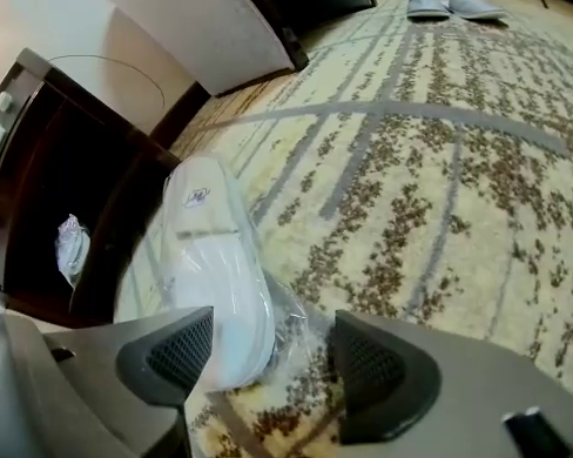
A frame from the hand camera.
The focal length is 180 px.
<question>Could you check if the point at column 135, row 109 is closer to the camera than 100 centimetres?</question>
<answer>Yes.</answer>
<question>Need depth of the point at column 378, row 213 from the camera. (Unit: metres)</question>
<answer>About 0.128 metres.</answer>
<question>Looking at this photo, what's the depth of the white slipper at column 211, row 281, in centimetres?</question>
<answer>It's about 10.9 centimetres away.</answer>
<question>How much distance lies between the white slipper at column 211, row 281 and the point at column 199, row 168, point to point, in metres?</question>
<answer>0.104 metres or so.</answer>
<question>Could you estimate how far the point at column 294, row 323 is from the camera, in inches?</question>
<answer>Roughly 4.9 inches.</answer>
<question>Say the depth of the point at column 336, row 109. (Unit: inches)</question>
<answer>Somewhere near 8.0 inches.</answer>
